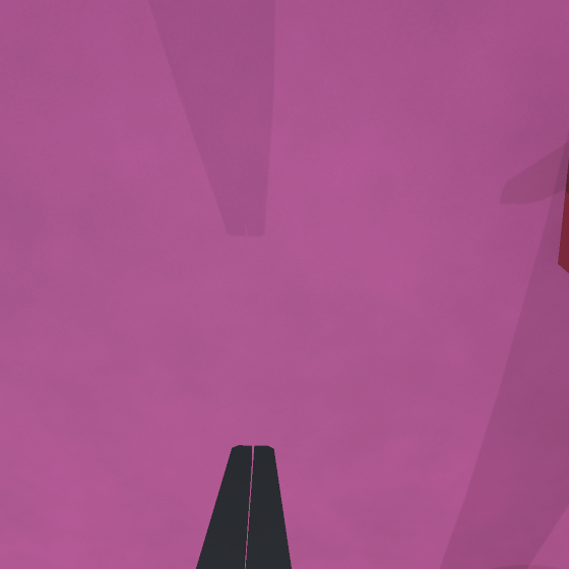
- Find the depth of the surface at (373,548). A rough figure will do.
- 10 in or so.
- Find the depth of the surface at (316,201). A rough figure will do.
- 6 in or so.
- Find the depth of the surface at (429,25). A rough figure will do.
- 5 in or so.
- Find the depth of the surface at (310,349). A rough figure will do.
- 7 in or so.
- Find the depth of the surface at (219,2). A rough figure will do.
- 5 in or so.
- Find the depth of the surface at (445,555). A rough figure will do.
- 10 in or so.
